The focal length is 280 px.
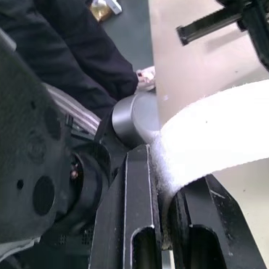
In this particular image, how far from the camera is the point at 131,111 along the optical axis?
1.296 feet

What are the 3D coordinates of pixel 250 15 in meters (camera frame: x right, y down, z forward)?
(0.069, -0.070, 0.164)

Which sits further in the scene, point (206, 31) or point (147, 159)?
point (206, 31)

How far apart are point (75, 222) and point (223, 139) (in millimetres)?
223

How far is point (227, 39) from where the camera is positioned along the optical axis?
24.3 centimetres

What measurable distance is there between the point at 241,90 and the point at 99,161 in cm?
26.8

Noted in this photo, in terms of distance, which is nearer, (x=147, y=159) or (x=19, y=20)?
(x=147, y=159)

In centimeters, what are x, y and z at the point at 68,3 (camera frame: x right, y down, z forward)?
(-17.3, -34.4, 73.5)

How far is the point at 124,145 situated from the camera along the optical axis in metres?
0.41

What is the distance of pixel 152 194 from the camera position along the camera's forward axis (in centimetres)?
6.7

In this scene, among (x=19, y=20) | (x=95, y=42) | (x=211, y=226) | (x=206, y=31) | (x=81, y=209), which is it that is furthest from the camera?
(x=95, y=42)

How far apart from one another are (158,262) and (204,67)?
0.692ft

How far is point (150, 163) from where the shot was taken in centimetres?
7.5

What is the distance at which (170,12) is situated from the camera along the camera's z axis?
289mm

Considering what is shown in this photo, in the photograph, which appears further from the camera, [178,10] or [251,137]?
[178,10]

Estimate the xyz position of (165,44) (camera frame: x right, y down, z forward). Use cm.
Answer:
(3.1, -8.9, 27.8)

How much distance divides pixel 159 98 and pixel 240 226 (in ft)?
0.67

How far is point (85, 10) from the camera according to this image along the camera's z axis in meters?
0.80

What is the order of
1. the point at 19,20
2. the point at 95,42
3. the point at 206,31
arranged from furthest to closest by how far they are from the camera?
the point at 95,42
the point at 19,20
the point at 206,31

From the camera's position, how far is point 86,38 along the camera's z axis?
0.82 m

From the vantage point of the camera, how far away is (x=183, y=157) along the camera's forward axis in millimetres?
70

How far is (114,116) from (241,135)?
0.35 metres

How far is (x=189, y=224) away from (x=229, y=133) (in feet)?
0.08
